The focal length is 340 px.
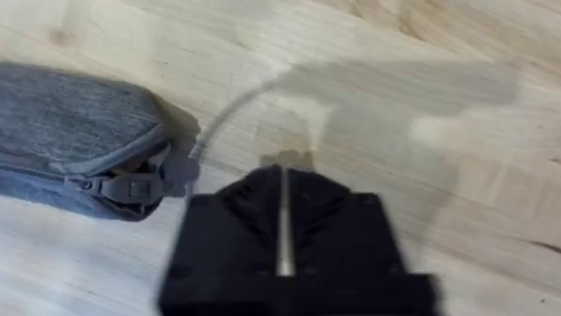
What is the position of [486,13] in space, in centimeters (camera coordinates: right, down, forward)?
(14.0, -9.8, 23.0)

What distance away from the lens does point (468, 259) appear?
0.860ft

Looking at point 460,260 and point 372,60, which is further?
point 460,260

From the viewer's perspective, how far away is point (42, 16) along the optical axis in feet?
0.816

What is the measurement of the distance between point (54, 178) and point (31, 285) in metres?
0.163

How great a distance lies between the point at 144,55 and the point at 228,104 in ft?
0.232

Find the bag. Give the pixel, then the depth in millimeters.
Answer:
(54,128), 196 millimeters

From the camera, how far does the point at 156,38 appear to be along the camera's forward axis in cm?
24.6

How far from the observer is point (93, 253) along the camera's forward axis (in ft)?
0.917

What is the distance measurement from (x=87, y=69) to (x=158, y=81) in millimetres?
54

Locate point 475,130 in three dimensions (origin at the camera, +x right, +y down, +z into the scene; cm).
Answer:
(13.9, -2.0, 24.5)

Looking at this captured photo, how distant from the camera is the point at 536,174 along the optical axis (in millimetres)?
248

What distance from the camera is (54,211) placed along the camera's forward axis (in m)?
0.275

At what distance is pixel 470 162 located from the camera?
24.9 centimetres

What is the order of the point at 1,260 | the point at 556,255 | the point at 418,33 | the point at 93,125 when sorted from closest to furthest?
the point at 93,125
the point at 418,33
the point at 556,255
the point at 1,260

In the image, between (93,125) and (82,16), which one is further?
(82,16)

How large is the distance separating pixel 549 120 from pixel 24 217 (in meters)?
0.404

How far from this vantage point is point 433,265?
0.265 metres
